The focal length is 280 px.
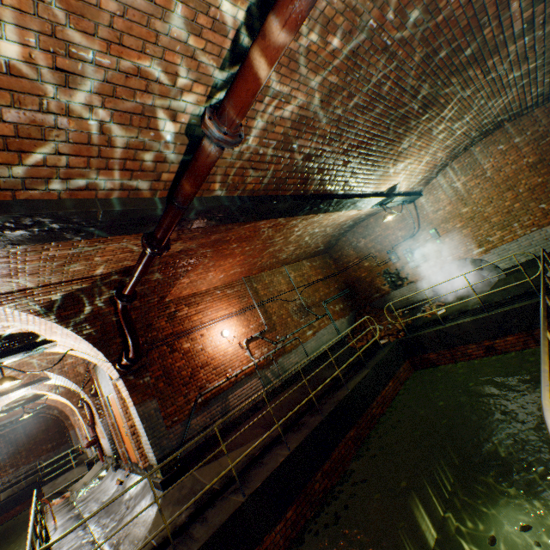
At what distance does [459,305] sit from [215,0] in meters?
10.8

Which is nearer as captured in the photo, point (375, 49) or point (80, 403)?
point (375, 49)

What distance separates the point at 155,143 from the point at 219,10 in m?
1.23

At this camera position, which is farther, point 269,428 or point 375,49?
point 269,428

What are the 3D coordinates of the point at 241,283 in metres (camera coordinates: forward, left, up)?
(9.80, 1.18, -0.29)

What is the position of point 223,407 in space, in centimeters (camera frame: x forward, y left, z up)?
(757, 143, -365)

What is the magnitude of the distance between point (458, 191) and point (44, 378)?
1580 centimetres

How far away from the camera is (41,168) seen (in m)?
2.32

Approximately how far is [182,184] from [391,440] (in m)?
8.49

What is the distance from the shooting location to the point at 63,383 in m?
10.3

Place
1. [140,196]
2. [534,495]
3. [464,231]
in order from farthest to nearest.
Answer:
[464,231] → [534,495] → [140,196]

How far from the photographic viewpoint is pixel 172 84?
2.38 metres

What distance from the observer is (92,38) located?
186cm

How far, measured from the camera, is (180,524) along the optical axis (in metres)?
4.84

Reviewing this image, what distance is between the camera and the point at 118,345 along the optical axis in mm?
6258

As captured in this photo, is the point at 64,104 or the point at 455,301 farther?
the point at 455,301

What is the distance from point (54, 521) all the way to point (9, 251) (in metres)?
10.6

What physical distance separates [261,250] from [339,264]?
19.5ft

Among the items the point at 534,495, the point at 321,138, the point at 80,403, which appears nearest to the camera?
the point at 321,138

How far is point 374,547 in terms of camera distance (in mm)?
5980

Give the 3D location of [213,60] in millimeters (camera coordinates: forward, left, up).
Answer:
(2400, 536, 1872)

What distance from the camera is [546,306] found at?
703 cm

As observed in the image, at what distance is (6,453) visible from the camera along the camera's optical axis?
835 inches
